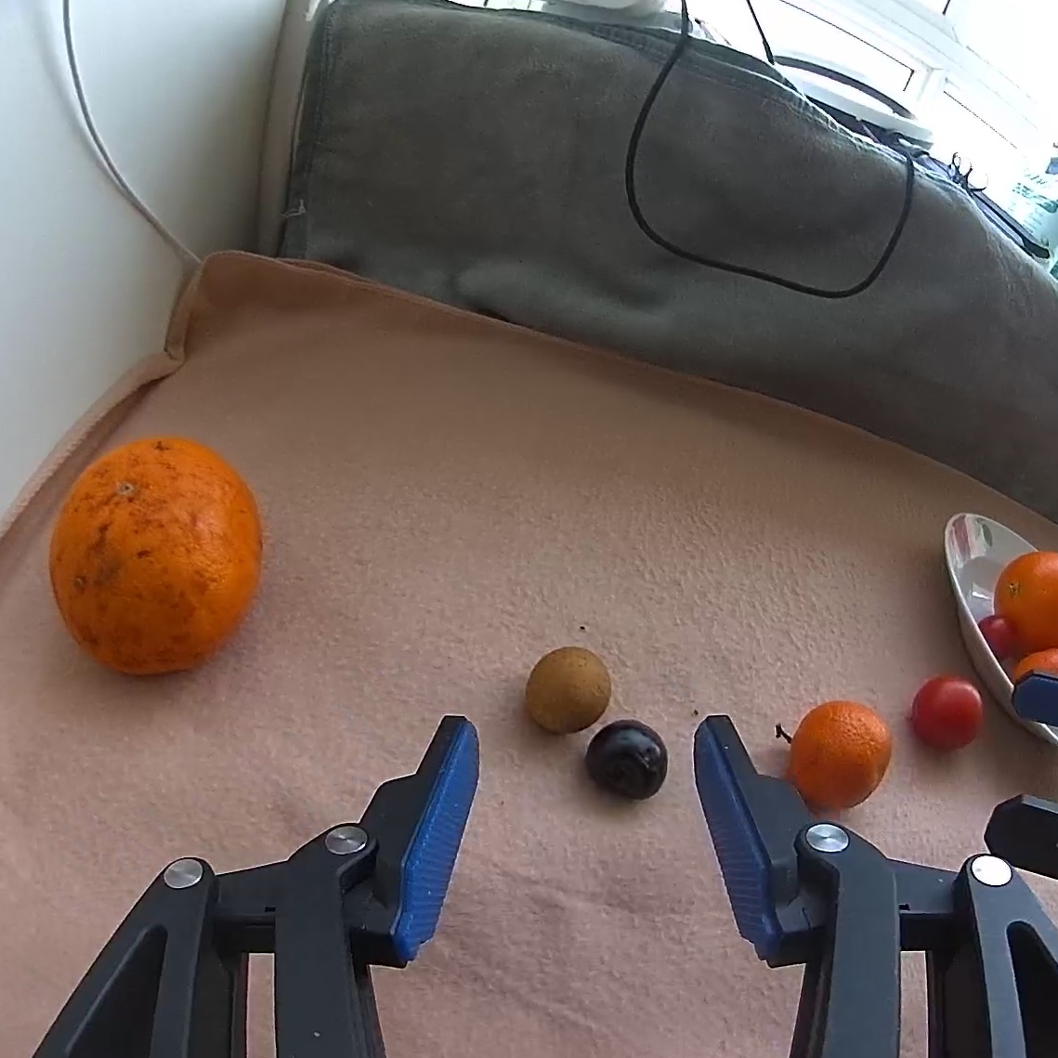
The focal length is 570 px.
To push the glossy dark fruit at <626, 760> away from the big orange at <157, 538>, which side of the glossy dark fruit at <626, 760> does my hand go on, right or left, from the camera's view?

Left

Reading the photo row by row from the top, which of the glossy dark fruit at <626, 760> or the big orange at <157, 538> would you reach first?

The big orange

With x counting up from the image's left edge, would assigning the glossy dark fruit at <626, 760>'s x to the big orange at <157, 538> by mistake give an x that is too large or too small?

Too large

